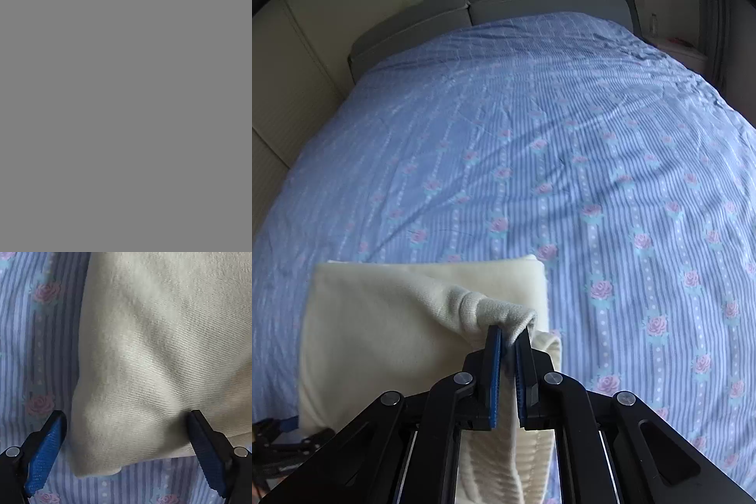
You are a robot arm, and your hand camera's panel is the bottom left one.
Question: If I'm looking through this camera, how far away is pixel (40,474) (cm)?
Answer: roughly 7.5 cm

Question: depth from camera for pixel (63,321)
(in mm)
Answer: roughly 127 mm

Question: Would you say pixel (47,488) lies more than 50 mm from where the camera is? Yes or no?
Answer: yes

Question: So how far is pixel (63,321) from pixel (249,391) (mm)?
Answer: roughly 135 mm

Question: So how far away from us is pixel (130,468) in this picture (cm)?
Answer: roughly 13.1 cm

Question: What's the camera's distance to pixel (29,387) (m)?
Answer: roughly 0.126 m

